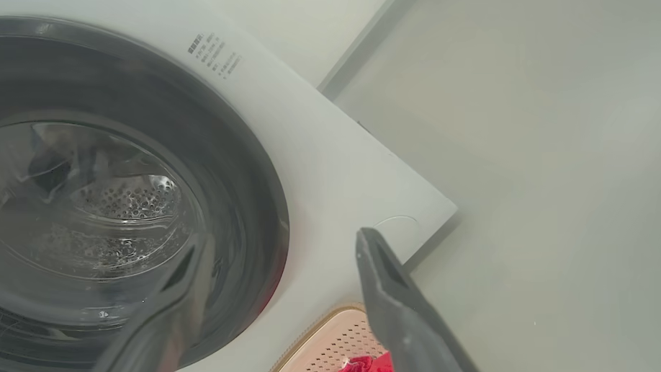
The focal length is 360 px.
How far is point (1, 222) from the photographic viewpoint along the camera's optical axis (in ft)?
1.191

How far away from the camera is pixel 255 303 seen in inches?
17.77

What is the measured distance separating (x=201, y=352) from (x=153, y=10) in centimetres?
41.0

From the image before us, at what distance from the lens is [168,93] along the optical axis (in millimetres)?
307

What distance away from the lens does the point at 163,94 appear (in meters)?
0.306

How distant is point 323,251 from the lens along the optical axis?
480 millimetres

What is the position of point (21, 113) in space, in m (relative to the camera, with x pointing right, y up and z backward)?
(-0.287, 0.069, -0.296)

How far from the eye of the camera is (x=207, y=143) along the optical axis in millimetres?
340

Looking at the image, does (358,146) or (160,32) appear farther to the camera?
(358,146)

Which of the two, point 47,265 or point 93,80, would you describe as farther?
point 47,265

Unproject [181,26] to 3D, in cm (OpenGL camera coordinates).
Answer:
(-13.1, 14.1, -30.6)

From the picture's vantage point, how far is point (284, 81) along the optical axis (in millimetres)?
360

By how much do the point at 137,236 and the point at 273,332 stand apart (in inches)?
9.69

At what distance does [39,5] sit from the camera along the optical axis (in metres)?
0.263

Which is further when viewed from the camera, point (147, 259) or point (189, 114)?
point (147, 259)

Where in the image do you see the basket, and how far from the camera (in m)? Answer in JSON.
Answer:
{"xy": [317, 368], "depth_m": 0.482}

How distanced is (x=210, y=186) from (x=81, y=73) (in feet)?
0.511

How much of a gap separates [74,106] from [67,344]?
12.13 inches
